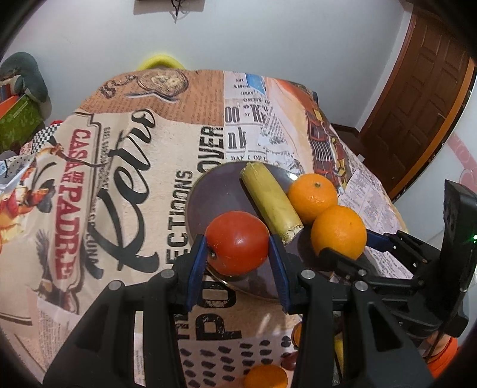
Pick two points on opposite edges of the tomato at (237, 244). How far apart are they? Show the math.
Physical size ≈ 4.3 cm
Endpoints: (237, 210), (237, 276)
Size in the image = 276 − 210 = 66 px
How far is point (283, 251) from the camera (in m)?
0.10
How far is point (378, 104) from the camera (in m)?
1.39
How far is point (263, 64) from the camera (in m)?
1.05
